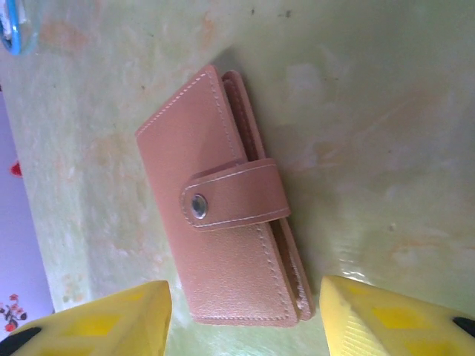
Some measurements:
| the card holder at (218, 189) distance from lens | 11.1 centimeters |
